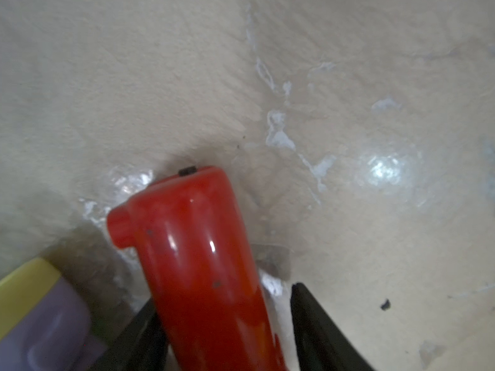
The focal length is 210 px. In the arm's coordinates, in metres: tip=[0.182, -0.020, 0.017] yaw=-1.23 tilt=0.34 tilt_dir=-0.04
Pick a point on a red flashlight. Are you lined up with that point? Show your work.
Red flashlight: pixel (194, 248)
Going straight down, the gripper lands at: (236, 295)
Offset right in the image ≈ -0.016 m
Offset up in the image ≈ 0.036 m
Image right, in the arm's axes = (cos(yaw), sin(yaw)) = (cos(-1.23), sin(-1.23)) = (0.334, -0.942)
Image up, in the arm's axes = (-sin(yaw), cos(yaw)) = (0.942, 0.334)
Move = offset right × image right + offset up × image up = -0.016 × (0.334, -0.942) + 0.036 × (0.942, 0.334) = (0.029, 0.027) m
Goal = tip + move = (0.182, -0.020) + (0.029, 0.027) = (0.211, 0.007) m
Distance to move = √(0.029² + 0.027²) = 0.040 m
Lined up (within 0.02 m)? 0.040 ≥ 0.02, so no
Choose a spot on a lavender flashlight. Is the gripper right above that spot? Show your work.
Lavender flashlight: pixel (36, 320)
Going straight down, the gripper lands at: (236, 295)
Offset right in the image ≈ -0.063 m
Offset up in the image ≈ 0.015 m (measured parallel to the ground, though from here the point appears below the landing spot)
Image right, in the arm's axes = (cos(yaw), sin(yaw)) = (cos(-1.23), sin(-1.23)) = (0.334, -0.942)
Image up, in the arm's axes = (-sin(yaw), cos(yaw)) = (0.942, 0.334)
Move = offset right × image right + offset up × image up = -0.063 × (0.334, -0.942) + 0.015 × (0.942, 0.334) = (-0.007, 0.064) m
Goal = tip + move = (0.182, -0.020) + (-0.007, 0.064) = (0.175, 0.044) m
Distance to move = √((-0.007)² + 0.064²) = 0.064 m
Lined up (within 0.02 m)? 0.064 ≥ 0.02, so no
